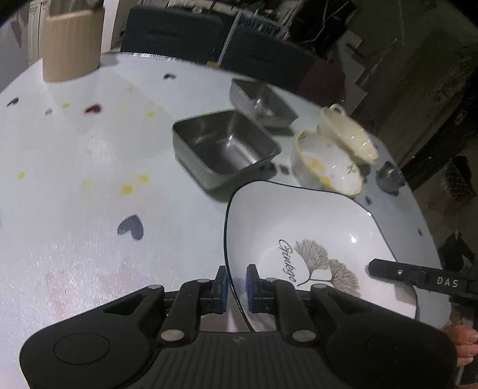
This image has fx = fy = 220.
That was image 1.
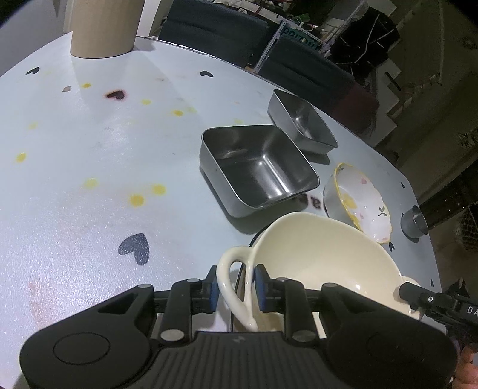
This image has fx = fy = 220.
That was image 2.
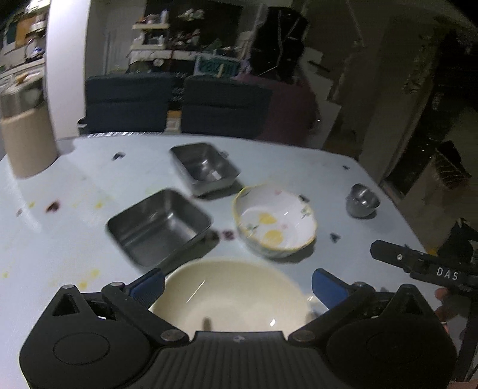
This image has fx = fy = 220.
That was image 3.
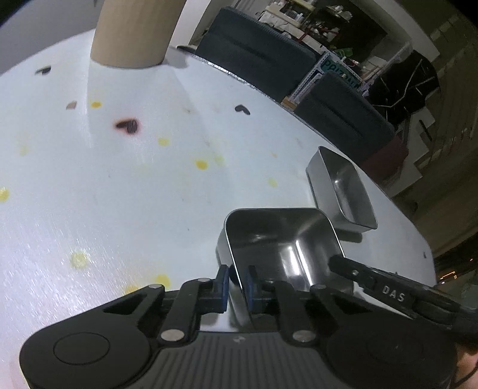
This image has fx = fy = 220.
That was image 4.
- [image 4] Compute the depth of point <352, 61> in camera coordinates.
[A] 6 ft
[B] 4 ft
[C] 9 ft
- B
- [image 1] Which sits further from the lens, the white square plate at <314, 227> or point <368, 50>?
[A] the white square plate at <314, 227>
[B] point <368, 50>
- B
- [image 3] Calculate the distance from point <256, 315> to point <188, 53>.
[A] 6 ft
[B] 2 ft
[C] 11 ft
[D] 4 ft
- A
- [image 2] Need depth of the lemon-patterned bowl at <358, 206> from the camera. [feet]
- 1 ft
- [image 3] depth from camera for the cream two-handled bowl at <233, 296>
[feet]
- 1 ft
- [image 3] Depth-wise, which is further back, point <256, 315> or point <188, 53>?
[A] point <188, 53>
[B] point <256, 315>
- A
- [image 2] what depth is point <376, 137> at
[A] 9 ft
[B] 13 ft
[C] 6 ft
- C
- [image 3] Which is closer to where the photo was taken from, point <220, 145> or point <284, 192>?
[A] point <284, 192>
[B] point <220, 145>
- A
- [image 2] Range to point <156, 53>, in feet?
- 1 ft
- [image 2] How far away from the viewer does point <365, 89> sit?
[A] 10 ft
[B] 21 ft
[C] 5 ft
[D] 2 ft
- C
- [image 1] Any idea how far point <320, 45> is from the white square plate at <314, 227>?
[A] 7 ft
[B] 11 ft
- A
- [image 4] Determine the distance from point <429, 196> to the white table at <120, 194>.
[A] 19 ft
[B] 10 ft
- B
